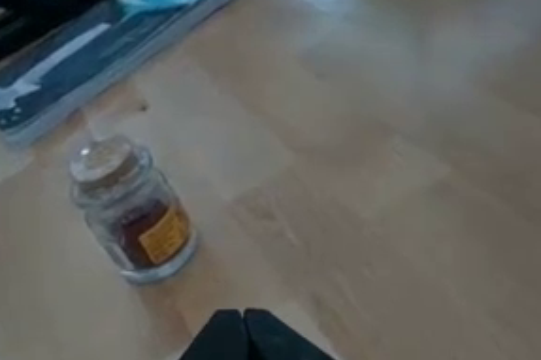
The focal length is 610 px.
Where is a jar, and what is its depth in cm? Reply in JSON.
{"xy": [134, 213], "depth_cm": 26.0}
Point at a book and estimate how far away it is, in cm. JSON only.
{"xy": [59, 74], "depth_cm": 48.0}
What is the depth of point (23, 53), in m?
0.548
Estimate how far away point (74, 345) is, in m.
0.273
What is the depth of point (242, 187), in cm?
30.5
